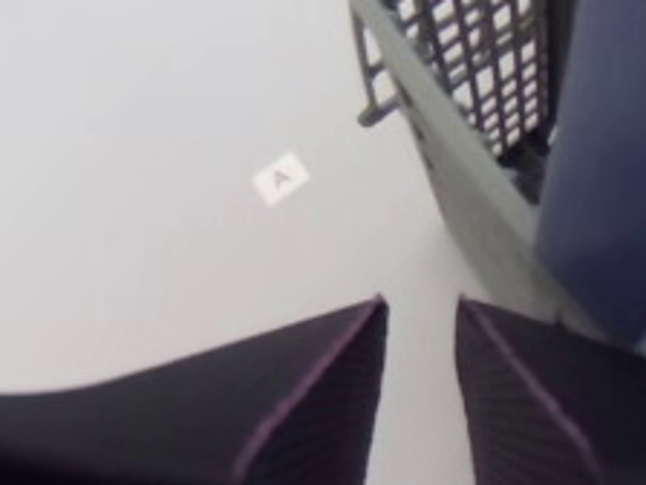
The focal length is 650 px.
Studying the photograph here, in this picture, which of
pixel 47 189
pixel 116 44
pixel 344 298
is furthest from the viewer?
pixel 116 44

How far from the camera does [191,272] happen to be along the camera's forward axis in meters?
0.229

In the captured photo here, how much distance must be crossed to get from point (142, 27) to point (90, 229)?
10.0 centimetres

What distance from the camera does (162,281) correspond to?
232 mm

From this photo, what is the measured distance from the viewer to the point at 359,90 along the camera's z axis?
0.237m

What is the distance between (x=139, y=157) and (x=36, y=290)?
6.9cm

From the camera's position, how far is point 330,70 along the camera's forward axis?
0.245 meters

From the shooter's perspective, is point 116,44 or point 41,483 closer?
point 41,483

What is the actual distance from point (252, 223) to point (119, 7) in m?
0.146

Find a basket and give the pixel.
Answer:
(451, 21)

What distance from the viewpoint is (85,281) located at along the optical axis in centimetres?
24.2

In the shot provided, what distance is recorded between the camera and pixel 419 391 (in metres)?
0.193

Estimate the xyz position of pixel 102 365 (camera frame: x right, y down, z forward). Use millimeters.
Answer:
(-80, 46, 226)

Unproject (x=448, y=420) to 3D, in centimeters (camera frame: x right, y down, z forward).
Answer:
(3.6, 5.3, 18.7)

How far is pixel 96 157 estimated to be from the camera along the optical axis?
262 millimetres

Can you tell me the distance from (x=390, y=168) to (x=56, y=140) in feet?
0.504

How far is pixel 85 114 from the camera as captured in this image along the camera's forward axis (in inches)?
10.79
